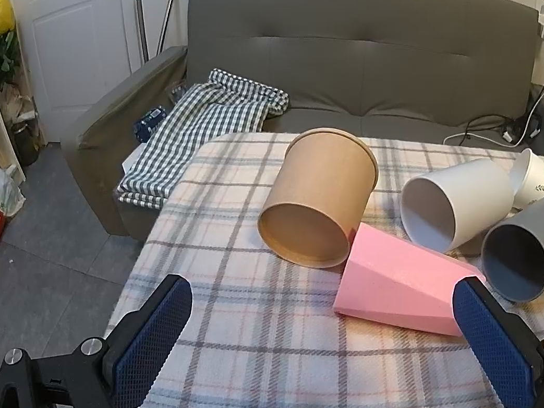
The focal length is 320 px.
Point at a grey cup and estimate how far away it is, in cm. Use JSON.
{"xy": [525, 250], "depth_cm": 26.0}
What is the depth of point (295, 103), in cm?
98.8
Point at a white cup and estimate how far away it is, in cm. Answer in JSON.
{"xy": [435, 213], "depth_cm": 28.2}
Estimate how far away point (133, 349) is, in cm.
6.5
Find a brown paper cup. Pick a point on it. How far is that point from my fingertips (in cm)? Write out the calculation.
Where the fingertips would meet: pixel (319, 271), depth: about 13.1 cm
Brown paper cup: pixel (313, 208), depth: about 21.5 cm
Ahead = object depth - fingertip depth = 21.5 - 13.1 = 8.4 cm
Right of the fingertips: about -0.4 cm
Down from the fingertips: about -2.1 cm
Straight-line distance = sqrt(ahead^2 + right^2 + down^2) = sqrt(8.4^2 + (-0.4)^2 + (-2.1)^2) = 8.7 cm
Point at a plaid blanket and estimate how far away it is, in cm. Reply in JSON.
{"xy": [215, 104], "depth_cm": 83.0}
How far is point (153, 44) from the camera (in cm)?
103.3
